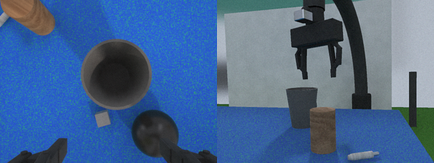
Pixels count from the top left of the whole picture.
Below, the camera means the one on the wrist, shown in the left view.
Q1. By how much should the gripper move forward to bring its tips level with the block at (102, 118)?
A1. About 9.5 centimeters along the axis.

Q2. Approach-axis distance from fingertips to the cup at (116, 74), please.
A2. The cup at (116, 74) is 11.1 centimeters ahead.

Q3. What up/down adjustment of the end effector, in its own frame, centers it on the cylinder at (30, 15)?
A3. Go 14.8 centimeters up.

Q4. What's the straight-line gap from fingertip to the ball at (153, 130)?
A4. Distance is 7.2 centimeters.

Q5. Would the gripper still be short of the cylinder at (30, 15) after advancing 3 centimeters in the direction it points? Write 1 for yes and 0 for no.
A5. 1

